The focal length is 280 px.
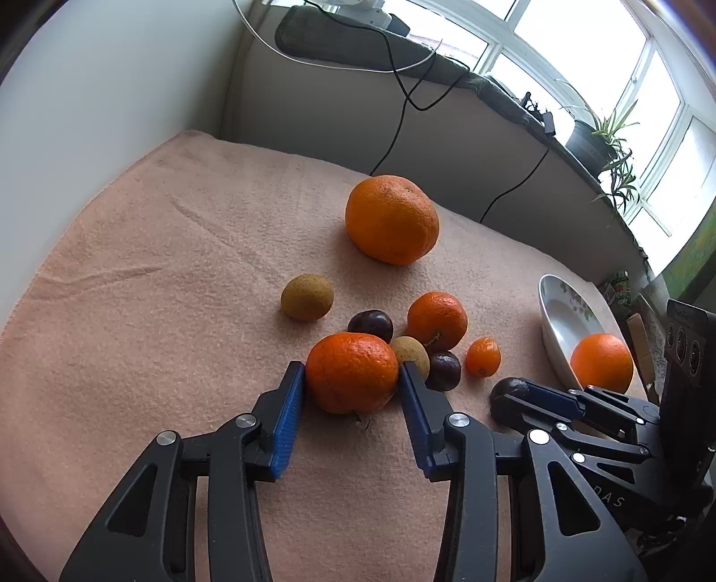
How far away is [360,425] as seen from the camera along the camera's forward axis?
0.386 ft

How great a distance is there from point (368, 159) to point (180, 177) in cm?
29.7

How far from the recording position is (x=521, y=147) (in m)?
0.368

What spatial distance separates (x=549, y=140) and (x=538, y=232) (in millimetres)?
220

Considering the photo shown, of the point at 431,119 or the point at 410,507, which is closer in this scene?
the point at 410,507

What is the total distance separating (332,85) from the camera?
0.307 metres

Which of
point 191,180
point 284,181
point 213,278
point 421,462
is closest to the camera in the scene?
point 421,462

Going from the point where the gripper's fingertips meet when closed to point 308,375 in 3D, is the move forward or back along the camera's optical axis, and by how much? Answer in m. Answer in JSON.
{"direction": "back", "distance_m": 0.022}

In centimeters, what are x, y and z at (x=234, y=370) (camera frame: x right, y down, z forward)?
(-5.4, 3.3, 11.4)

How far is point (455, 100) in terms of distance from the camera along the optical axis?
1.048 feet

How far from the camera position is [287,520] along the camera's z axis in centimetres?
8.0

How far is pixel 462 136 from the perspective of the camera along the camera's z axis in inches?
14.25

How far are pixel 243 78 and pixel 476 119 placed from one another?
0.367 meters

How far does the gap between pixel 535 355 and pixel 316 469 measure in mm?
209

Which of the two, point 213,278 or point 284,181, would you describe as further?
point 284,181

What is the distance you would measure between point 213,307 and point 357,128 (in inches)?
13.97

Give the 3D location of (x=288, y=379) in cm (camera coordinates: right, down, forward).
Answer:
(-2.5, 3.2, 10.2)

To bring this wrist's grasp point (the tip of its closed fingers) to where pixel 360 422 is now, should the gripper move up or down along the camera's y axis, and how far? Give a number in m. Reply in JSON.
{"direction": "down", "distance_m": 0.022}

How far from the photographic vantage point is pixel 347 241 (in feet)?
0.660

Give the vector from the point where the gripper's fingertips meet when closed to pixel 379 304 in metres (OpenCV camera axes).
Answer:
(0.017, -0.031, 0.045)

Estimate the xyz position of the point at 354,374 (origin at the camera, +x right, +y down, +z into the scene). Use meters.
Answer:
(0.001, 0.029, 0.101)

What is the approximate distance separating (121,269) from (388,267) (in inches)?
7.04

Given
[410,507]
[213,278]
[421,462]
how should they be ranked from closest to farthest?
[421,462], [410,507], [213,278]

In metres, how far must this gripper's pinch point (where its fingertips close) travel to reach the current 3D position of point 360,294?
0.058

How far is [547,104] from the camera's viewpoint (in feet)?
2.507

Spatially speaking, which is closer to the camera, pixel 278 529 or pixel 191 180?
pixel 278 529

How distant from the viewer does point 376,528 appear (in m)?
0.087
